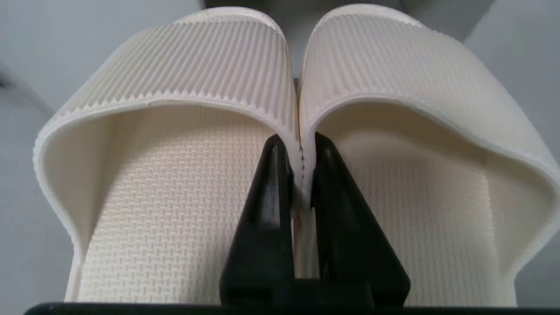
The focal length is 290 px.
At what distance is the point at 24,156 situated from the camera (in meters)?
0.354

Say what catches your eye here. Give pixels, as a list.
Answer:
- white slippers (166, 183)
